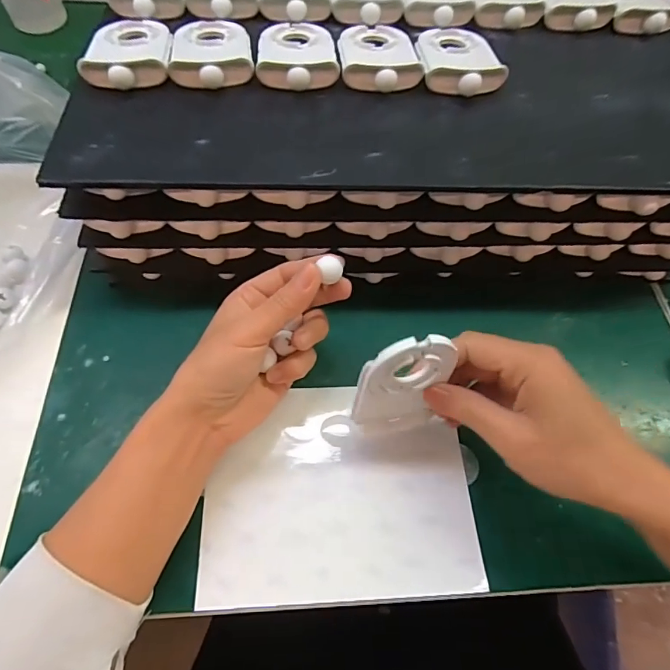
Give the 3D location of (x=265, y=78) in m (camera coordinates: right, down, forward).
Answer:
(-0.051, -0.186, 0.327)

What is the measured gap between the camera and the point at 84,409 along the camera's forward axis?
0.319 m

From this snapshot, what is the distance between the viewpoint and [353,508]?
0.293 meters

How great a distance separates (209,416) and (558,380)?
19.3 cm

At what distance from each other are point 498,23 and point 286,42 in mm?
182

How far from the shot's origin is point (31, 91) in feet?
1.191

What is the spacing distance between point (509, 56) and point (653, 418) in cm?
30.0

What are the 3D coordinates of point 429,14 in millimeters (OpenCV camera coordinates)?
(78, -264, 372)

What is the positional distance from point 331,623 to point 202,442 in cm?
28.2

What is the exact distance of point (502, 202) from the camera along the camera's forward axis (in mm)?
314

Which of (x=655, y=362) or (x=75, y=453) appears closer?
(x=75, y=453)

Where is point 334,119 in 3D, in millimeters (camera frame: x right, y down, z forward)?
(0, -154, 321)

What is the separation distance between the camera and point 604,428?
0.230 metres

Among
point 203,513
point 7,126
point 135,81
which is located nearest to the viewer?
point 203,513

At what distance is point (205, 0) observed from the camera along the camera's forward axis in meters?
0.369

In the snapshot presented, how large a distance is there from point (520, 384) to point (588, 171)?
161 millimetres

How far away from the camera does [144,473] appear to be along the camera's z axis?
248 millimetres

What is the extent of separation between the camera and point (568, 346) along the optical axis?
361 mm

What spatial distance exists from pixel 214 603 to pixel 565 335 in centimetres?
31.8

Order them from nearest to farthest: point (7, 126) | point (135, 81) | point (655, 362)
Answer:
point (135, 81) → point (655, 362) → point (7, 126)

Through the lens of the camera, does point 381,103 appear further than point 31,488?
Yes

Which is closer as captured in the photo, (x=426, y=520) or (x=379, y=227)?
(x=426, y=520)

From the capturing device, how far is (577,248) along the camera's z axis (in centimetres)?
36.4
